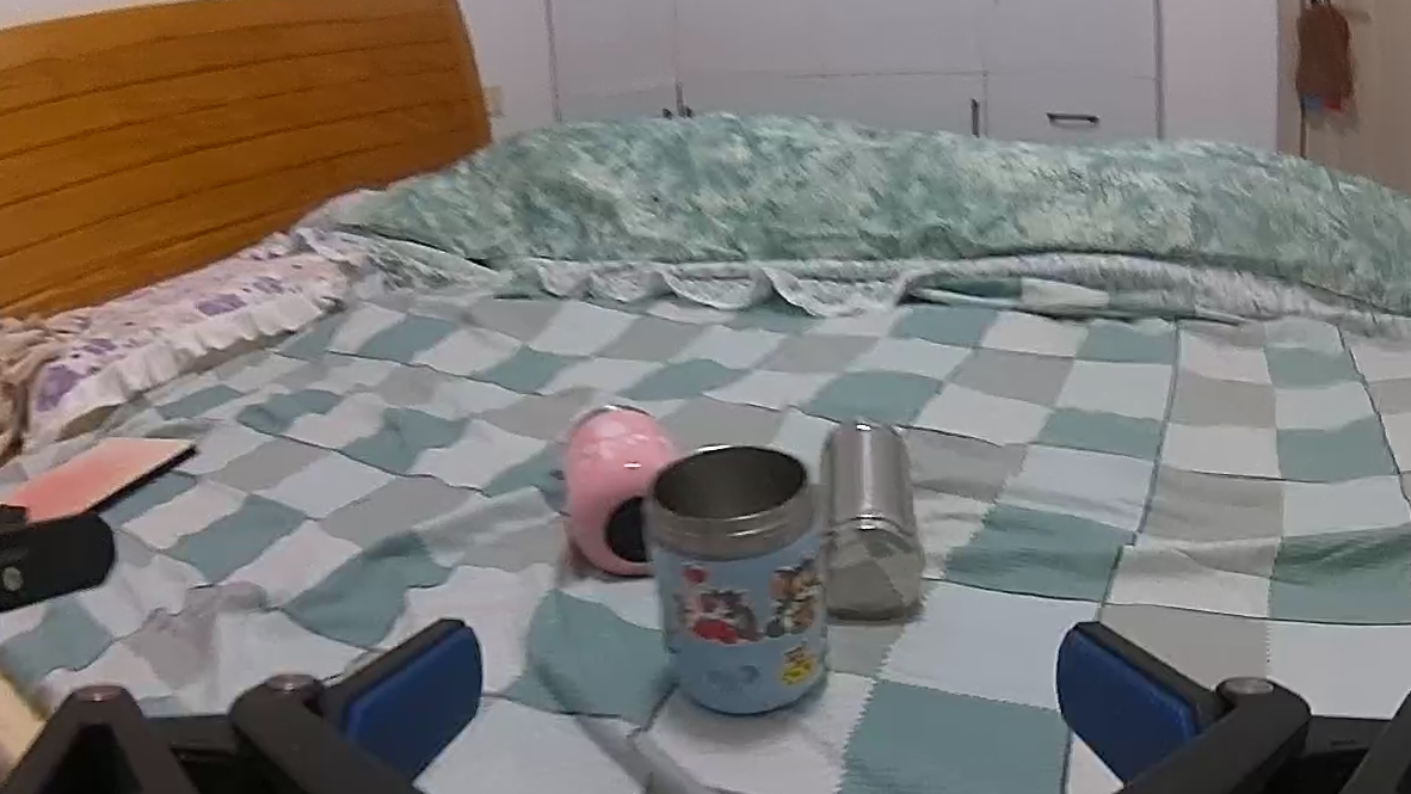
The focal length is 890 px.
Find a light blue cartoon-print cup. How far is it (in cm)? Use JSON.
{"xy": [744, 582], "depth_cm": 37.8}
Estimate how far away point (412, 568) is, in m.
0.526
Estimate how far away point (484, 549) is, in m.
0.549
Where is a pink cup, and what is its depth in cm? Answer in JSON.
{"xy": [618, 490], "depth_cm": 51.7}
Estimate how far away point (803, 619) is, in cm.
39.9
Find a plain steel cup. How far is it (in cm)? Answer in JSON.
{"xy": [869, 537], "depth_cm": 47.3}
